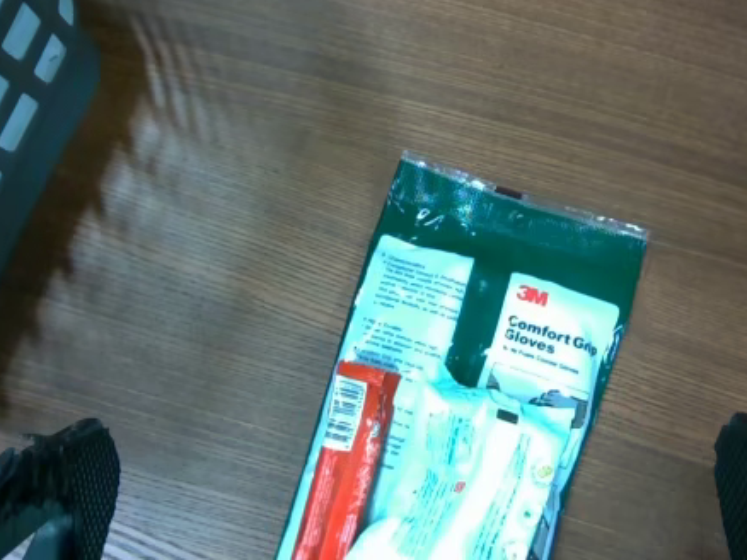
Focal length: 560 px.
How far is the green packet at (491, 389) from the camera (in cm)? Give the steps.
Real span: about 13.7 cm
Edges: (342, 342), (594, 422)
Apparent span = sqrt((594 - 342)^2 + (422 - 342)^2) = 264 px
Distance from the camera = focal length * real span / apparent span = 560 * 13.7 / 264 = 29.1 cm
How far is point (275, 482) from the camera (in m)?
0.28
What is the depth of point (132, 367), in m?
0.29
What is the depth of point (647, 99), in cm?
32.2
